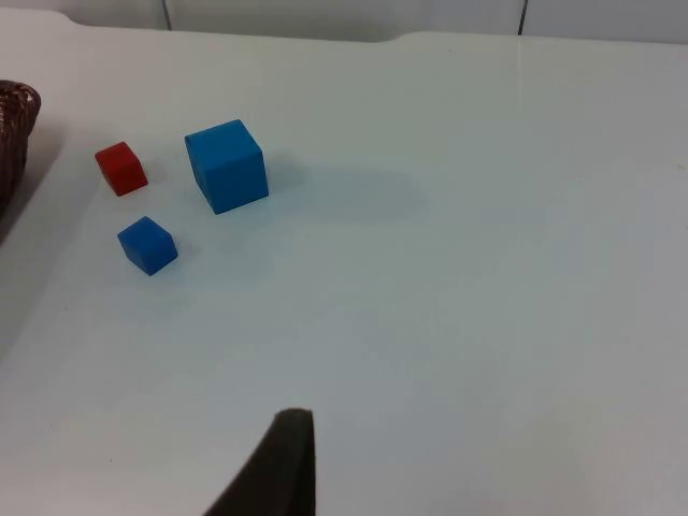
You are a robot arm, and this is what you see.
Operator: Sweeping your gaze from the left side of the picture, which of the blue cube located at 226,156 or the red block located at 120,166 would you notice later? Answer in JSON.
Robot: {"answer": "the blue cube"}
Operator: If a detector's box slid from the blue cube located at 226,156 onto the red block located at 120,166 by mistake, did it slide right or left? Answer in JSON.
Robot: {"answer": "left"}
